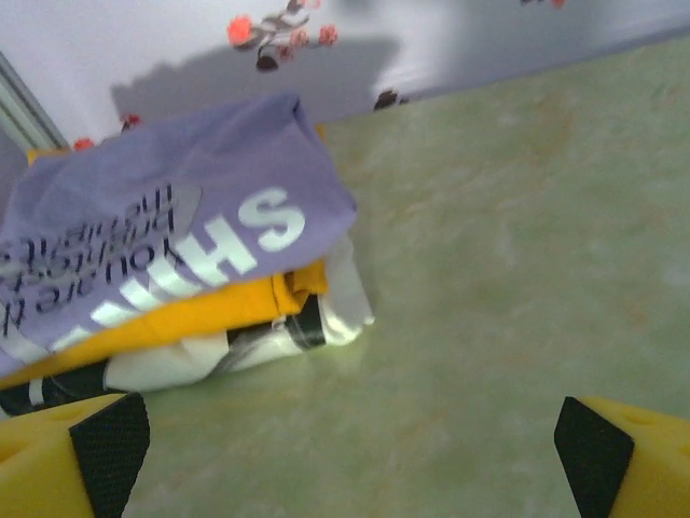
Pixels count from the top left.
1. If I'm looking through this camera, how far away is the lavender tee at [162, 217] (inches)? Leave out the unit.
8.7
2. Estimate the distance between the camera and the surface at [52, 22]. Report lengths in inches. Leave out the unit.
16.8
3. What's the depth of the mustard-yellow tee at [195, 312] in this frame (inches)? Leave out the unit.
9.3
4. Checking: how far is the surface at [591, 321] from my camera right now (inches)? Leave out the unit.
9.4
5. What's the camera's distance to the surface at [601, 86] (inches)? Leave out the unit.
16.4
